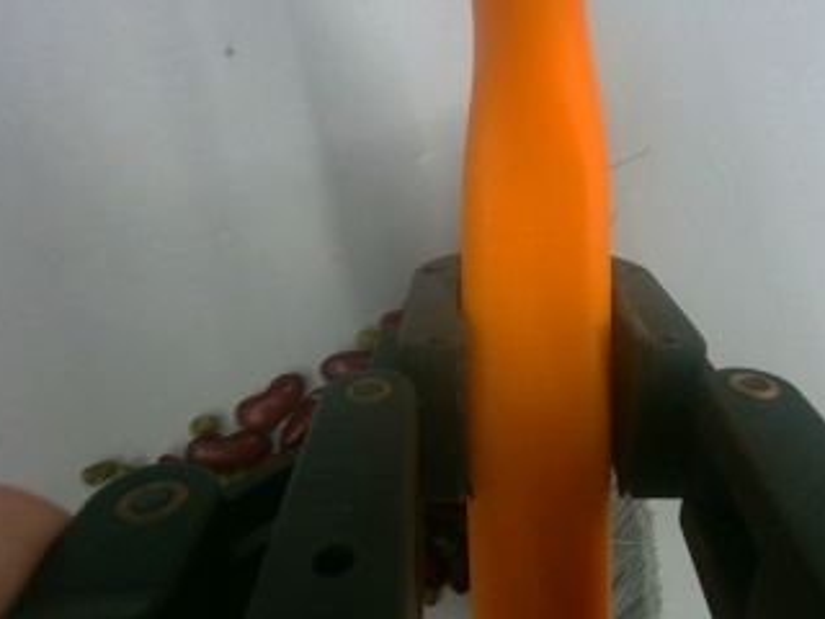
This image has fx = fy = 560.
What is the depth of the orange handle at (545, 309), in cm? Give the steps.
Actual span ~ 2.0 cm
Opposite edges: (465, 309), (609, 309)
Span in the image = 609 - 465 = 144 px
Distance from the camera = focal length * actual span / span in the image = 560 * 2.0 / 144 = 7.8 cm
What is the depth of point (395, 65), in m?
0.135
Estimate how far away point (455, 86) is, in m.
0.139
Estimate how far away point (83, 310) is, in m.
0.113
